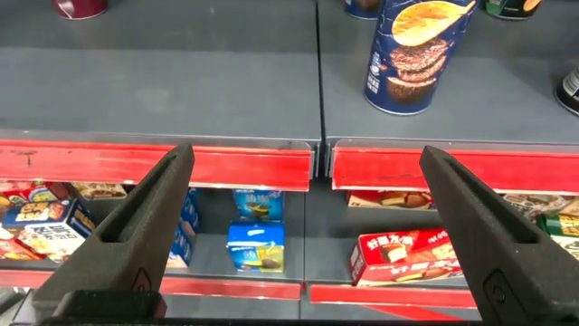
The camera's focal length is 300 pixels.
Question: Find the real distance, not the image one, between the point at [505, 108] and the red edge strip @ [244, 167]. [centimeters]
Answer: About 23.3 centimetres.

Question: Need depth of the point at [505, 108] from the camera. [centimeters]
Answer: Maybe 26.0 centimetres.

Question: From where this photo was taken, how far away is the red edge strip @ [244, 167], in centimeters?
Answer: It's about 24.1 centimetres away.

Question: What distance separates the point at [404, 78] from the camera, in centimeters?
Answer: Approximately 22.9 centimetres.

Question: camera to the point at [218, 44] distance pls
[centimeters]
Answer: About 33.4 centimetres from the camera.

